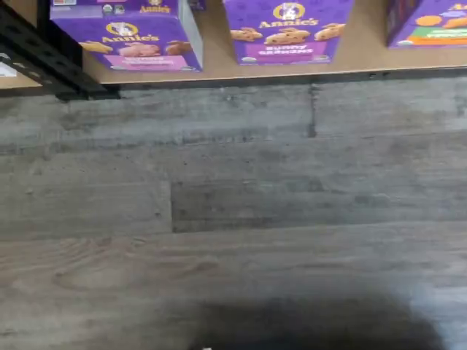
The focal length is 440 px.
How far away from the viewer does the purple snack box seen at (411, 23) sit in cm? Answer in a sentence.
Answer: The purple snack box seen at (411, 23) appears at a camera distance of 55.8 centimetres.
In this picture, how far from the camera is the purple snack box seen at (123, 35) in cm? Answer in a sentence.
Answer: In camera coordinates, the purple snack box seen at (123, 35) has a depth of 51.1 centimetres.
